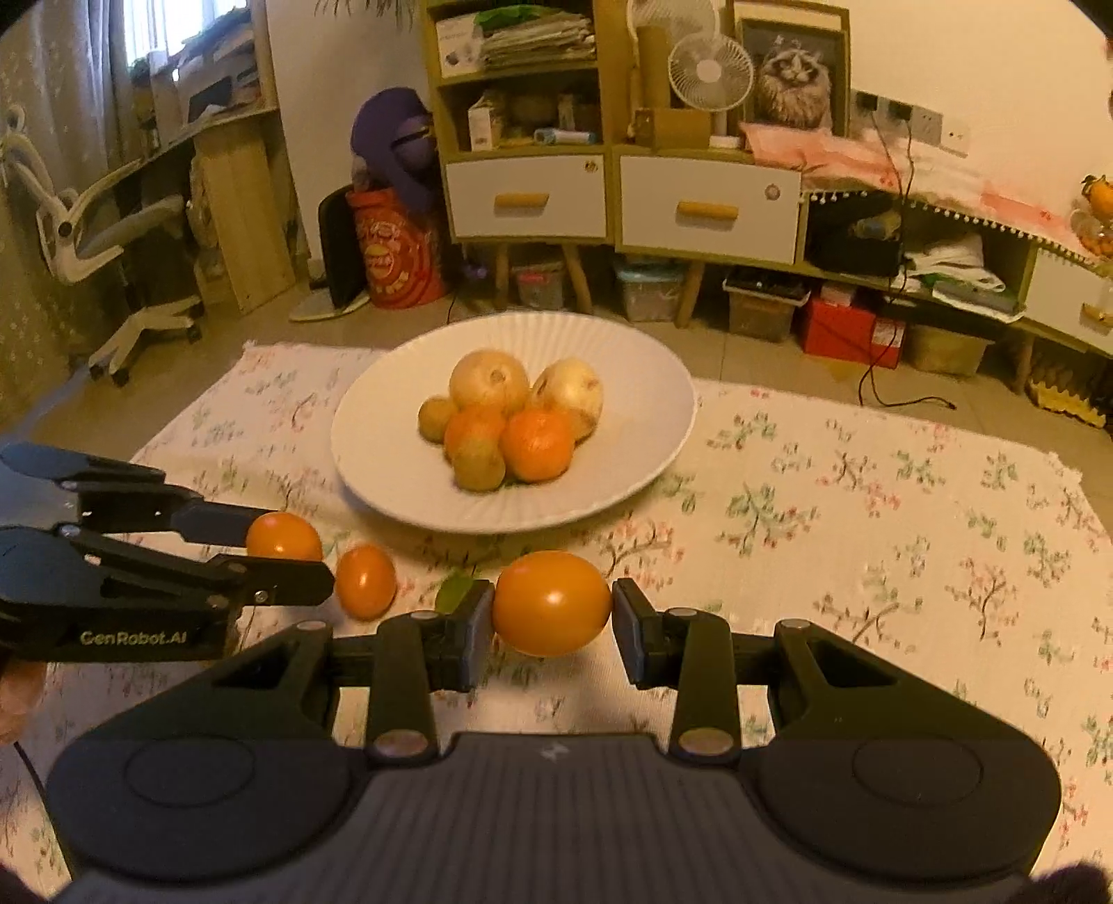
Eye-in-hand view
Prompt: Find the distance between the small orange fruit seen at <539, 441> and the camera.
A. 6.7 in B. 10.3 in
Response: B.

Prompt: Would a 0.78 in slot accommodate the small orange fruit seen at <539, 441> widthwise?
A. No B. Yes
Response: A.

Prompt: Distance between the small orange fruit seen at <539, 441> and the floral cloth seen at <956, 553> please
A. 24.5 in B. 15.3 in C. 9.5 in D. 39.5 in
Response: C.

